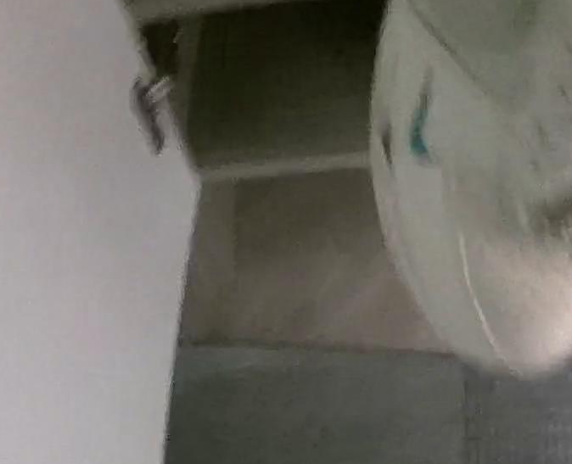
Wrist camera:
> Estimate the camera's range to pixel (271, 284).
Around 65.0 centimeters.
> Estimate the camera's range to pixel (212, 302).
Around 64.8 centimeters.
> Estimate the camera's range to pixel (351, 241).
Around 66.3 centimeters.
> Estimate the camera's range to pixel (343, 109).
Around 52.7 centimeters.
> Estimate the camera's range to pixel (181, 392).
Around 60.0 centimeters.
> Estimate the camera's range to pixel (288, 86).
Around 54.8 centimeters.
